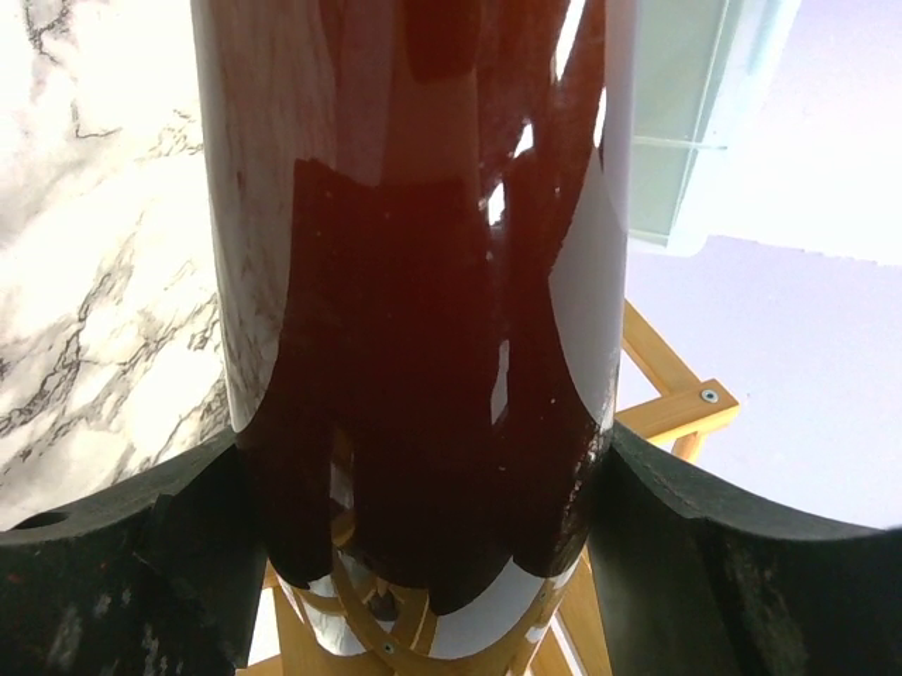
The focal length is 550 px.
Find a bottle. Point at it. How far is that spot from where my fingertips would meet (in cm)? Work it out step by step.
Where the fingertips would meet: at (433, 414), depth ≈ 14.9 cm
Bottle: at (420, 231), depth ≈ 6.5 cm
Forward = object depth - fingertip depth = 6.5 - 14.9 = -8.4 cm
Right of the fingertips ≈ 0.2 cm
Down from the fingertips ≈ -3.3 cm
Straight-line distance = √(forward² + right² + down²) = √((-8.4)² + 0.2² + (-3.3)²) = 9.0 cm
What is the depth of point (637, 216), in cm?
38.7
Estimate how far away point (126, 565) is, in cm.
7.1
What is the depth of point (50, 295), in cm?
19.4
